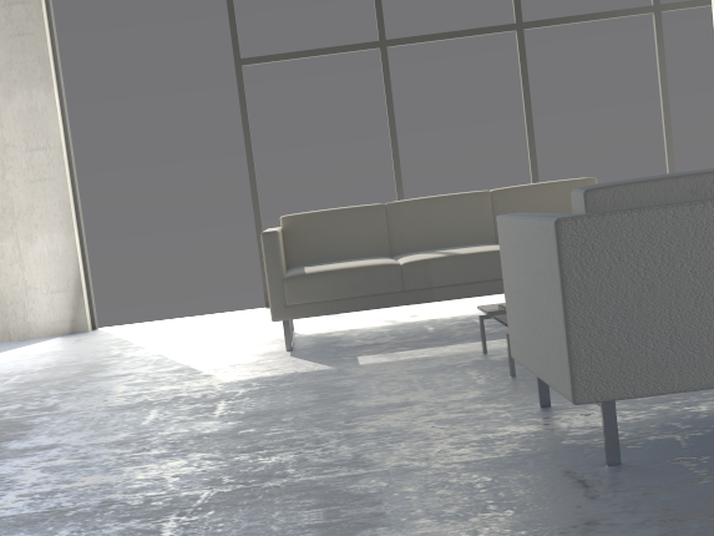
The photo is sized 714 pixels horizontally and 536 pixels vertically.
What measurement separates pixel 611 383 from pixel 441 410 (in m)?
0.98

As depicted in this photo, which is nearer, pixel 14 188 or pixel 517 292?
pixel 517 292

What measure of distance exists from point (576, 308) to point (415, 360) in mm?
2052

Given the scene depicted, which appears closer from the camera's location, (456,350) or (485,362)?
(485,362)

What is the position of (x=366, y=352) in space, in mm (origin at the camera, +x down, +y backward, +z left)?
(384, -5028, -44)

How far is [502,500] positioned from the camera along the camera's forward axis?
2436 millimetres

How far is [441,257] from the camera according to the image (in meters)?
5.38

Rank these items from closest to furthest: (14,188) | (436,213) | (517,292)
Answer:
(517,292) < (436,213) < (14,188)

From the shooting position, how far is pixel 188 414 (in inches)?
155

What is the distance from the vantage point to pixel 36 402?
4677 mm

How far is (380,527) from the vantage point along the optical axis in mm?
2330

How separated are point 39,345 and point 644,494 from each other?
5460 millimetres

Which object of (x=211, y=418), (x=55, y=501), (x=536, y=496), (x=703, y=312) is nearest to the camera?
(x=536, y=496)

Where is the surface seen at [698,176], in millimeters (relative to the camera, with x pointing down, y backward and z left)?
(-212, -2646, -796)

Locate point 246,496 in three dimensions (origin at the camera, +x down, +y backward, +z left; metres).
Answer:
(0.57, -2.71, 0.27)

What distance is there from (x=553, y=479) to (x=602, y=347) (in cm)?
33

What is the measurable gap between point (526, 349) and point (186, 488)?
1015 mm

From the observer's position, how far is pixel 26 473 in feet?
10.7

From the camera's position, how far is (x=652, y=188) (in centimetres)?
264

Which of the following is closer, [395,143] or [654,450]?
[654,450]

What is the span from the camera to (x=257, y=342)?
5903mm

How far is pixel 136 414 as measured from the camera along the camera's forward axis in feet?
13.4

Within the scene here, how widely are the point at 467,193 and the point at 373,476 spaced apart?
11.1ft
